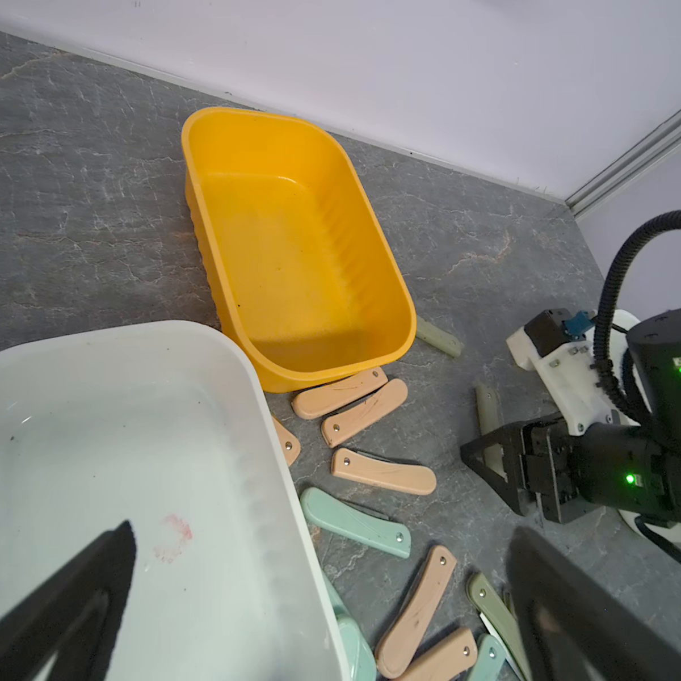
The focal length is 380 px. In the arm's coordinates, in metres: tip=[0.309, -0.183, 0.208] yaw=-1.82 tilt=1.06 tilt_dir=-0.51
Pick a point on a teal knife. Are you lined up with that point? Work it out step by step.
Teal knife: at (335, 516)
Where the gripper would land if it went straight down: (183, 565)
Gap right in the image ≈ 0.106 m
Gap up in the image ≈ 0.031 m
Image right, in the arm's axes = (cos(yaw), sin(yaw)) = (cos(-1.82), sin(-1.82)) = (-0.247, -0.969)
Image up, in the arm's axes = (-sin(yaw), cos(yaw)) = (0.969, -0.247)
Move = gap right × image right + gap up × image up = 0.106 × (-0.247, -0.969) + 0.031 × (0.969, -0.247) = (0.004, -0.110) m
Goal = tip + move = (0.309, -0.183) + (0.004, -0.110) = (0.313, -0.293) m
Length of the move = √(0.004² + (-0.110)²) = 0.110 m
Lined up (within 0.02 m)? 0.110 ≥ 0.02, so no
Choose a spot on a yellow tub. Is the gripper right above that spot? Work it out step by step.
Yellow tub: at (312, 301)
Where the gripper would land if it went straight down: (183, 565)
Gap right in the image ≈ 0.087 m
Gap up in the image ≈ 0.209 m
Image right, in the arm's axes = (cos(yaw), sin(yaw)) = (cos(-1.82), sin(-1.82)) = (-0.247, -0.969)
Image up, in the arm's axes = (-sin(yaw), cos(yaw)) = (0.969, -0.247)
Move = gap right × image right + gap up × image up = 0.087 × (-0.247, -0.969) + 0.209 × (0.969, -0.247) = (0.181, -0.136) m
Goal = tip + move = (0.309, -0.183) + (0.181, -0.136) = (0.490, -0.319) m
Length of the move = √(0.181² + (-0.136)²) = 0.226 m
Lined up (within 0.02 m)? 0.226 ≥ 0.02, so no
